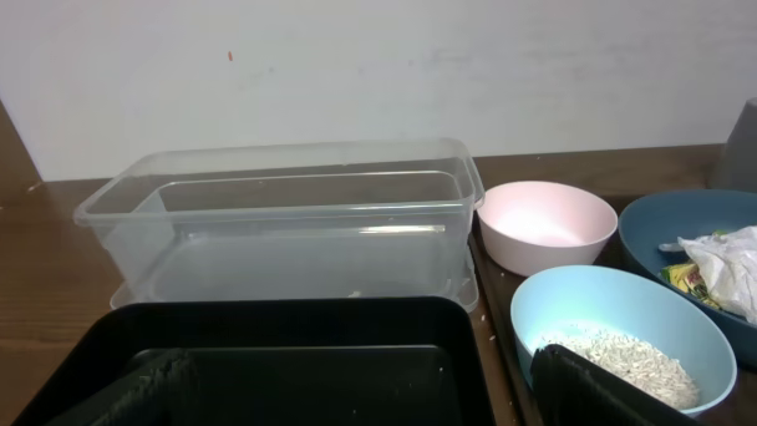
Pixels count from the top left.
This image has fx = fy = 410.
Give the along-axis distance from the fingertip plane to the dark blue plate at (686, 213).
about 27.7cm
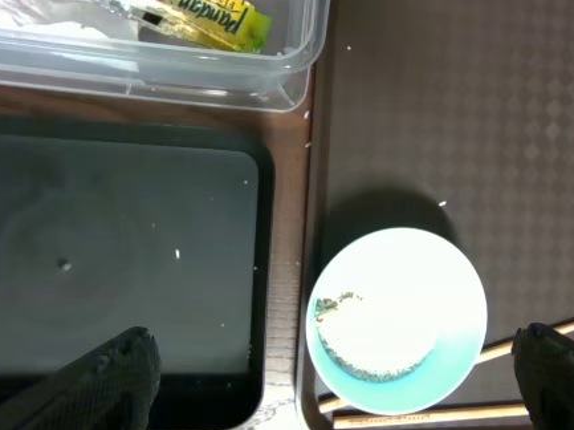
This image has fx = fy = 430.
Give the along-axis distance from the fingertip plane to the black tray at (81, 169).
about 19.3cm
